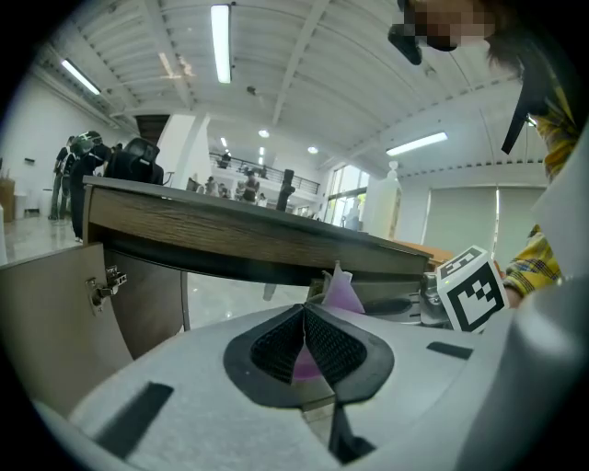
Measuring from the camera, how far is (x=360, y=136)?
250.3cm

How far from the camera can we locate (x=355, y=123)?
2.167 meters

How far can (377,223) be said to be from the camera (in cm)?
42.9

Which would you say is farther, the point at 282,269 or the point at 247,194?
the point at 247,194

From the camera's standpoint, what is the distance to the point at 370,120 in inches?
77.51

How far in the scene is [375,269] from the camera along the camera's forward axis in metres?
0.250

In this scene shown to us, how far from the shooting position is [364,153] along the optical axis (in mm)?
3042

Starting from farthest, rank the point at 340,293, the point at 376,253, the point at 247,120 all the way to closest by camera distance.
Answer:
the point at 247,120 → the point at 376,253 → the point at 340,293

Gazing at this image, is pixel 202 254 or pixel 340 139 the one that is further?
pixel 340 139

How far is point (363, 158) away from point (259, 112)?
279.8 centimetres

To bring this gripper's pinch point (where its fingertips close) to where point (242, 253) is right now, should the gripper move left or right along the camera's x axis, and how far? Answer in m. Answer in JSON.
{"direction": "left", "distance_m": 0.080}

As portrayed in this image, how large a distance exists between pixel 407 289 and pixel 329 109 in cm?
291.7

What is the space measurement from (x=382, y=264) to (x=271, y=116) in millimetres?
3465

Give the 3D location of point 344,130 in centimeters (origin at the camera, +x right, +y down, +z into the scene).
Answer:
(91.9, -218.8, 244.8)

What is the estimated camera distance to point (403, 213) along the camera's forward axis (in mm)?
3431

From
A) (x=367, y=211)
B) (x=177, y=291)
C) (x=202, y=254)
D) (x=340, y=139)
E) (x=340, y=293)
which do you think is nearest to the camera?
(x=202, y=254)

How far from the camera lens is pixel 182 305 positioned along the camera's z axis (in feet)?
1.609

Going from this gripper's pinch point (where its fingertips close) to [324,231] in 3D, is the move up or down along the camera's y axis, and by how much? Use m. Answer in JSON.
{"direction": "up", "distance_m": 0.058}

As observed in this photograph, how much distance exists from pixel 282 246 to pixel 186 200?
13.0cm

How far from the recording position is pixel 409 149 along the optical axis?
187.1 cm

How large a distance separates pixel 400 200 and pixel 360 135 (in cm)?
297.1

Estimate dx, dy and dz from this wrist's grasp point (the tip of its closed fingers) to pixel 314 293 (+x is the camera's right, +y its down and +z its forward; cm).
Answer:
(1.4, 4.3, 10.5)

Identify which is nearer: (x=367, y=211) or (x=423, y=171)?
(x=423, y=171)

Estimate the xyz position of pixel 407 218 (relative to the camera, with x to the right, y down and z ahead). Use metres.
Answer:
(2.950, -0.446, 3.310)

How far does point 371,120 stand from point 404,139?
75.1 cm

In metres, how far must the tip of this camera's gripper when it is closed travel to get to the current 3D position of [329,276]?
0.106

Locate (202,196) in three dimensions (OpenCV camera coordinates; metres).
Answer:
(-0.112, -0.043, 0.136)
